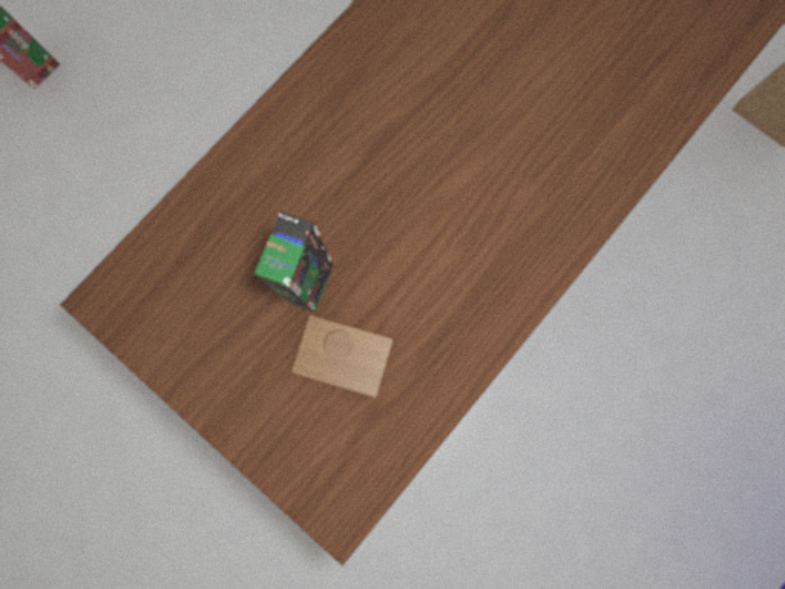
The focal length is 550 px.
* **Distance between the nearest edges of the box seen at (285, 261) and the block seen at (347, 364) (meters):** 0.009
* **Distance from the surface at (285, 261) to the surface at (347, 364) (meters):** 0.265
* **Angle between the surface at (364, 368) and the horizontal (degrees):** 0
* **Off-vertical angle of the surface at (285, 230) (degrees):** 90
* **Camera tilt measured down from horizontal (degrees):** 80
